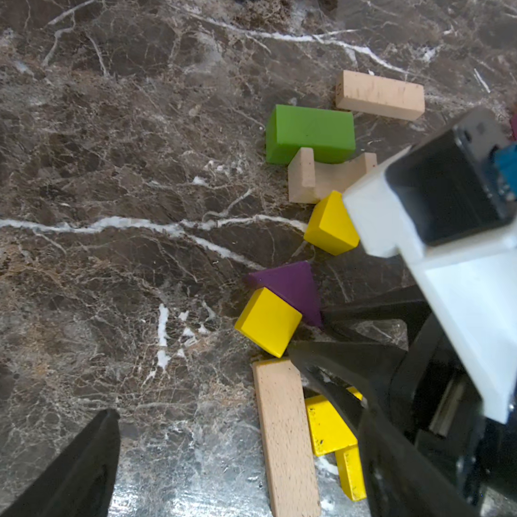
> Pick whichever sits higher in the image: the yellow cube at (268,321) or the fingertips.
In the image, the yellow cube at (268,321) appears higher than the fingertips.
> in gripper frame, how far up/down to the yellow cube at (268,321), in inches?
The gripper's vertical error to the yellow cube at (268,321), expressed in its own frame, is 1.5 inches down.
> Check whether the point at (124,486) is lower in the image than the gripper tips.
Yes.
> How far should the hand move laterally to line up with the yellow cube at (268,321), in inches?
Centering the tool tip on the yellow cube at (268,321) calls for a sideways translation of 0.7 inches to the right.
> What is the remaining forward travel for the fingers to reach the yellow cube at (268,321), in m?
The forward offset of the yellow cube at (268,321) from the gripper's fingertips along the approach axis is 0.094 metres.
